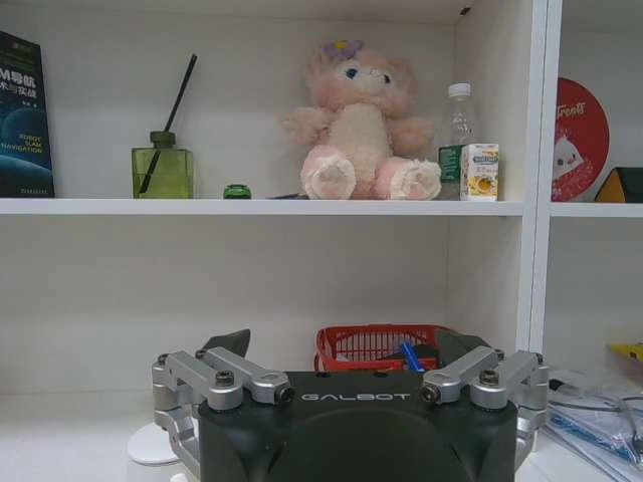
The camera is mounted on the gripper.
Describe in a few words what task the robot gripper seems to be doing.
Facing shelves, holding nothing visible; task unclear
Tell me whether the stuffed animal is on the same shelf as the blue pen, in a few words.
No, it's on a higher shelf.
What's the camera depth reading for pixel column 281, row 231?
Roughly 723 millimeters
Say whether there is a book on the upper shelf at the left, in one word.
Yes
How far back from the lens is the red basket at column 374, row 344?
Roughly 749 millimeters
